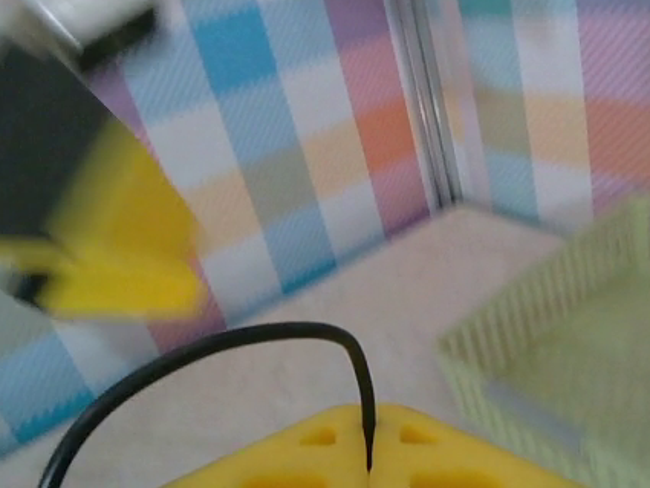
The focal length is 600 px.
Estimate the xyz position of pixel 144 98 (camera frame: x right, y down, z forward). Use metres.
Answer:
(-0.196, -0.159, 0.658)

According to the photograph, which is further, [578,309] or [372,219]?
[372,219]

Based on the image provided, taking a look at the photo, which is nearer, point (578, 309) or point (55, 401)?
point (578, 309)

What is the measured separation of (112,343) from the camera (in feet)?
2.37

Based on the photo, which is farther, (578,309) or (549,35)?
(549,35)

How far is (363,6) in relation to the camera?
761 millimetres

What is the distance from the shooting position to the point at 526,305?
20.50 inches

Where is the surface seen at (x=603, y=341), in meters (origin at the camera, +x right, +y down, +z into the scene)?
(0.249, 0.087, 0.527)

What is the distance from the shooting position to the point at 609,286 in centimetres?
57.8

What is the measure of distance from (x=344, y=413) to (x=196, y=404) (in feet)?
1.85

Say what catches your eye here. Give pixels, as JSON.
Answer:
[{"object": "black cable", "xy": [179, 358]}]

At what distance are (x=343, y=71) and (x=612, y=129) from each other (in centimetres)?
33.9

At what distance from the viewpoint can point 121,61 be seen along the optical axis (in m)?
0.25

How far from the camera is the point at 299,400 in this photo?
58.4 centimetres

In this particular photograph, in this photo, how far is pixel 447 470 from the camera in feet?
0.24

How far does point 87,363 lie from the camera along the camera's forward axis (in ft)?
2.34

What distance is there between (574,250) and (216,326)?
1.482 ft
